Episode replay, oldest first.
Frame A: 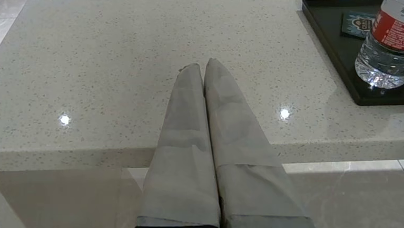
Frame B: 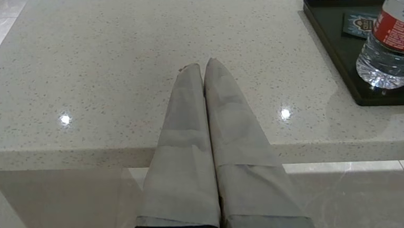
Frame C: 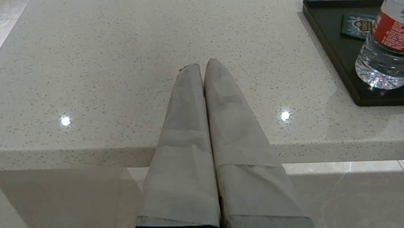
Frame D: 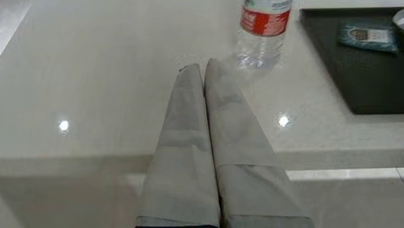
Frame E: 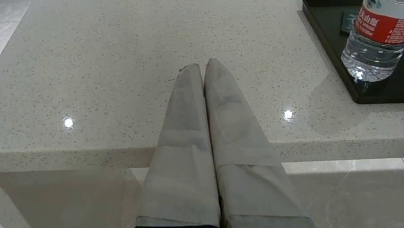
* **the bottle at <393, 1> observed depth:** 38.1 cm
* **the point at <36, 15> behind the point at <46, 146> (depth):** 20.0 cm
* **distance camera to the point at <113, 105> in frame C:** 41.5 cm
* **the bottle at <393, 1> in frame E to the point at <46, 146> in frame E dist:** 41.7 cm
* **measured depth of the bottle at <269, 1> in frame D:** 42.0 cm
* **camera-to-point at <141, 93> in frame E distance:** 43.6 cm
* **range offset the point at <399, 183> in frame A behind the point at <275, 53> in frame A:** 84.5 cm
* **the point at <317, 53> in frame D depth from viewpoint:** 53.2 cm
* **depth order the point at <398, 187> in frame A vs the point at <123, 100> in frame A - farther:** the point at <398, 187> in frame A
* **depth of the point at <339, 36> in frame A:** 53.3 cm
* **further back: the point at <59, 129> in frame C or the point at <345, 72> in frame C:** the point at <345, 72> in frame C
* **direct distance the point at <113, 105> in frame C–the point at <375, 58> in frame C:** 32.7 cm
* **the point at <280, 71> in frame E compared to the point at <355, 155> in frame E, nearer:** the point at <355, 155> in frame E
